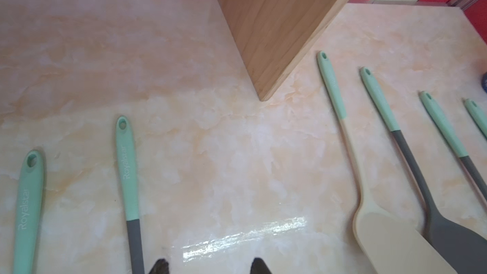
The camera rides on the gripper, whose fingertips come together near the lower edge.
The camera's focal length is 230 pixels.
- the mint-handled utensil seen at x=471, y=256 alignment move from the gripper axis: right 12.2 in, down 6.0 in
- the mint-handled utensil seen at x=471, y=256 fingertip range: 14.4 in
